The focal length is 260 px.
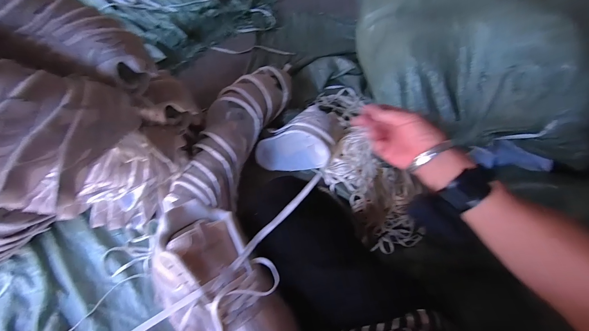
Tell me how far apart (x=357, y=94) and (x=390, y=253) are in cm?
51.9

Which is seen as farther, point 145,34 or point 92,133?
point 145,34

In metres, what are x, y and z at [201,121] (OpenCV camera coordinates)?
(-0.265, -0.126, 0.735)

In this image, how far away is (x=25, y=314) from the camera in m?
0.66

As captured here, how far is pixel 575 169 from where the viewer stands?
0.55 meters

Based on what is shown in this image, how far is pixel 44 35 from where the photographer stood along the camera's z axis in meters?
0.43

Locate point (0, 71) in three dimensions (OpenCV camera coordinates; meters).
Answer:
(-0.410, -0.131, 0.358)

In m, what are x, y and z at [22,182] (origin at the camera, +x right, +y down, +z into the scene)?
(-0.398, 0.025, 0.376)

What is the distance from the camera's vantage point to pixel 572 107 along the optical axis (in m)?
0.48

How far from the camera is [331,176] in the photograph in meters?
0.77

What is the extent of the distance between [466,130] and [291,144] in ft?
1.49

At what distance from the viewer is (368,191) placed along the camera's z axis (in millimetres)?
704

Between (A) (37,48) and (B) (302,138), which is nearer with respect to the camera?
(A) (37,48)

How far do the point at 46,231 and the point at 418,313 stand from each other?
3.087 feet

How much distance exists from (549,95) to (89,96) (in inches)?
32.15

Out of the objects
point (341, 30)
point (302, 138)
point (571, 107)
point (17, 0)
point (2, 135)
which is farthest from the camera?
point (341, 30)

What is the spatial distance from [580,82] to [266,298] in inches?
26.19

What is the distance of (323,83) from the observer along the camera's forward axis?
34.79 inches

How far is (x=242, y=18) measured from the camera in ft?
3.31

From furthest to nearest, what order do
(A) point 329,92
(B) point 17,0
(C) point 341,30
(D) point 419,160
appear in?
(C) point 341,30, (A) point 329,92, (B) point 17,0, (D) point 419,160

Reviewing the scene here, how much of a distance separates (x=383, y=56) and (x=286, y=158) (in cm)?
38.6

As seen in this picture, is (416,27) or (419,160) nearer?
(419,160)

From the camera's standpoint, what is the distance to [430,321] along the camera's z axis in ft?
1.06
